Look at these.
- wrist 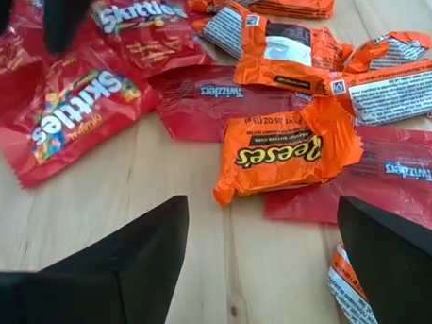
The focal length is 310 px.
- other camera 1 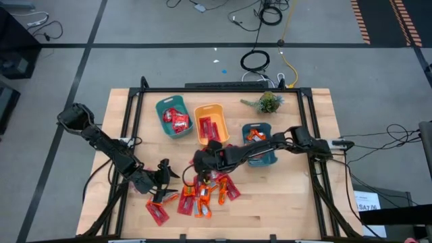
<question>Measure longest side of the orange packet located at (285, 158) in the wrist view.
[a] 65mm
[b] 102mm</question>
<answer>a</answer>
